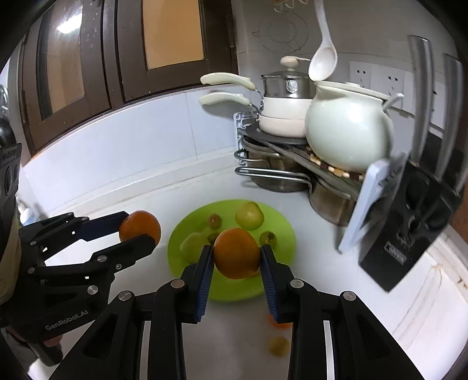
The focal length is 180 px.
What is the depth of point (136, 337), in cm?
4.9
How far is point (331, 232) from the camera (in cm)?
31.2
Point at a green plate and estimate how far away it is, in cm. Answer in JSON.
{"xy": [225, 289], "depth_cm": 23.2}
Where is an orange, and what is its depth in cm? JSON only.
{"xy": [236, 251], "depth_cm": 11.1}
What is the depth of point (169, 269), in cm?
27.8
